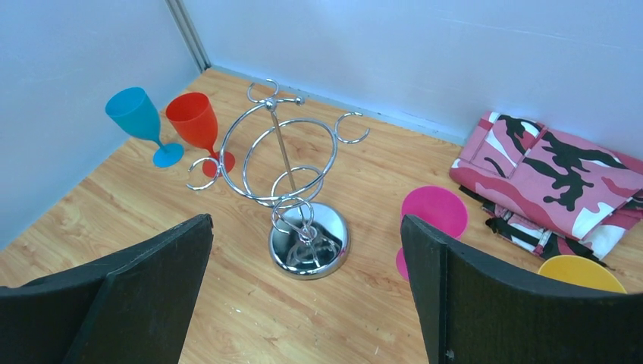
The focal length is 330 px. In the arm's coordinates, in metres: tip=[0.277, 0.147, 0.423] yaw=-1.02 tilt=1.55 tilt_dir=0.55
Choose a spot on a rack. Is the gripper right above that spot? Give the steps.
Rack: pixel (308, 239)
Where the gripper would land: below the image
Error right in the image ≈ -0.049 m
Error up in the image ≈ 0.197 m
Image right, in the arm's axes = (cos(yaw), sin(yaw)) = (cos(-1.02), sin(-1.02)) = (0.523, -0.852)
Image up, in the arm's axes = (-sin(yaw), cos(yaw)) = (0.852, 0.523)
Move = error right × image right + error up × image up = -0.049 × (0.523, -0.852) + 0.197 × (0.852, 0.523) = (0.142, 0.145) m
Target = tip + move = (0.277, 0.147) + (0.142, 0.145) = (0.419, 0.292) m
Length of the move = √(0.142² + 0.145²) = 0.203 m
Lined up (within 0.02 m)? 0.203 ≥ 0.02, so no
